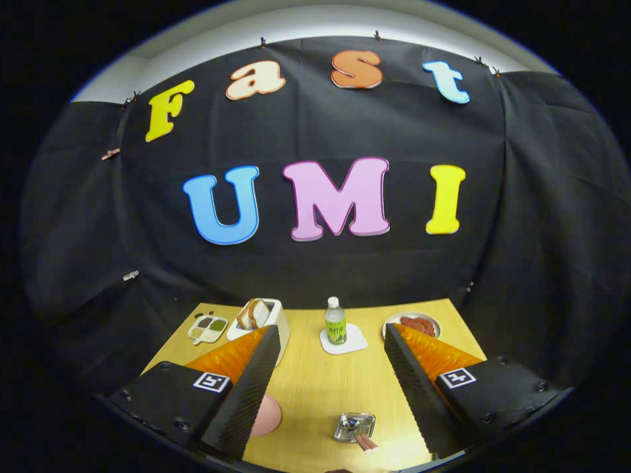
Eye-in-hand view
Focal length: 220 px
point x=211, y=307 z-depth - 92.2 cm
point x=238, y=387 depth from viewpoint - 6.8 cm
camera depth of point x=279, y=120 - 65.7 cm
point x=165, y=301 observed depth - 96.4 cm
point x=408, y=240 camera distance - 77.1 cm
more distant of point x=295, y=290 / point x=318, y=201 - point x=295, y=290
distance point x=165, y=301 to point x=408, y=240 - 130.1 cm
